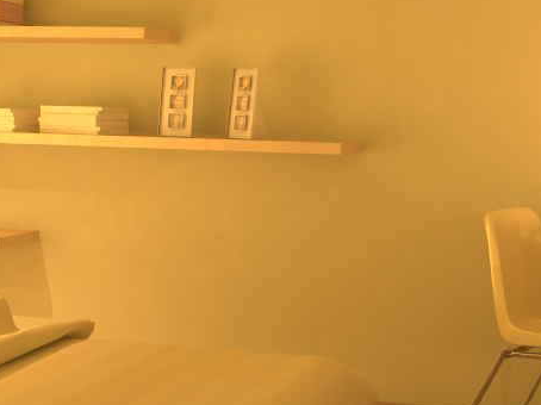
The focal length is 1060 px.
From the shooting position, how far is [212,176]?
13.7 ft

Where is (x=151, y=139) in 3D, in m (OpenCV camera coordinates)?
(-0.43, -0.23, 3.92)

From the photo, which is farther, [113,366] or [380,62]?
[380,62]

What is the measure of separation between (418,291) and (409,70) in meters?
0.82

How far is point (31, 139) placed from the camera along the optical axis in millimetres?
4078

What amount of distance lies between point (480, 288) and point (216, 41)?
139 cm

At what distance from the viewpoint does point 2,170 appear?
4471mm

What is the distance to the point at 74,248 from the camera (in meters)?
4.39

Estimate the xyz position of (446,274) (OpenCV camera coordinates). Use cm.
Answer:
(65, 27, 391)

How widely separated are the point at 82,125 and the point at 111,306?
0.77 metres

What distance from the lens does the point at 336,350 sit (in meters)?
4.07

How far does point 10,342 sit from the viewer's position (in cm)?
278

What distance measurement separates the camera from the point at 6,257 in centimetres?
449

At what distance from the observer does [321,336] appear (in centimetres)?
408

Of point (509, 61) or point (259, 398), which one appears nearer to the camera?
point (259, 398)

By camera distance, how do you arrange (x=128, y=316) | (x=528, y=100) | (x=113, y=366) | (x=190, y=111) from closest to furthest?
(x=113, y=366), (x=528, y=100), (x=190, y=111), (x=128, y=316)

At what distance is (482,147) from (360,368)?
0.96 metres

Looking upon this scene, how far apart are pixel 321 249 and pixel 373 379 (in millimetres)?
525

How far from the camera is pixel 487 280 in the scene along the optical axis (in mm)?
3859

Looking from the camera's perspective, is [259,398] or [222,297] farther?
[222,297]

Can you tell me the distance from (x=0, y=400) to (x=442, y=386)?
6.40 ft

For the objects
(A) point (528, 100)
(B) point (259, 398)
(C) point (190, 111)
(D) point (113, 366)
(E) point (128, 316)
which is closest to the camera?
(B) point (259, 398)

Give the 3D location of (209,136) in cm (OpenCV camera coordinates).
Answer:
(-24, -26, 417)
